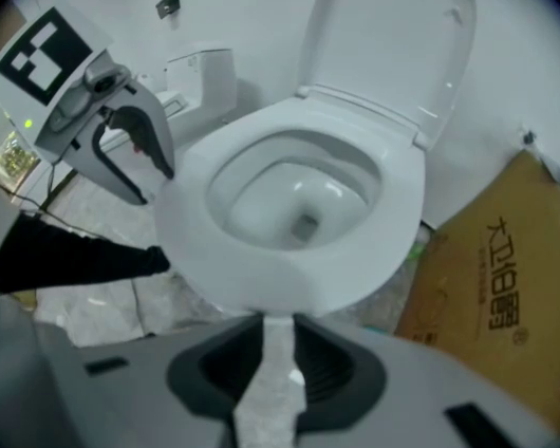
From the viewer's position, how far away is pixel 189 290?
0.541 m

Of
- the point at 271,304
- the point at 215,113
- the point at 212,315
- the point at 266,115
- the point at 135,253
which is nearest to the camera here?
the point at 271,304

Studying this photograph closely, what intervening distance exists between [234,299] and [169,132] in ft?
0.611

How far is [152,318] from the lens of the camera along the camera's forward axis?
0.456 meters

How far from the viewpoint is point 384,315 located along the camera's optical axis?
516 mm

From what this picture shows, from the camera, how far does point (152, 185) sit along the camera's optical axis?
0.709 m

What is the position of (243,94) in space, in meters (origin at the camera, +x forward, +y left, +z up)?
(0.817, 0.216, 0.791)

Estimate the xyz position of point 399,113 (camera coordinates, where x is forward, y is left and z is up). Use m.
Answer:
(0.307, -0.303, 0.287)

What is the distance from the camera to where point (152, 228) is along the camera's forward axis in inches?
26.85

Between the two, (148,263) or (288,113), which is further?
(148,263)

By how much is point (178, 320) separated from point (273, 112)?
2.410ft

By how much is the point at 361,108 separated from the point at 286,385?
2.816ft

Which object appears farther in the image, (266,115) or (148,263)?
(148,263)

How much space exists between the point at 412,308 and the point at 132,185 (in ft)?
2.757

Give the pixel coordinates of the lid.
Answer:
(389, 36)

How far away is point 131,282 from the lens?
1.666 ft

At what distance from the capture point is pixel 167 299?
0.507m

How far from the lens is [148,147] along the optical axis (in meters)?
0.138
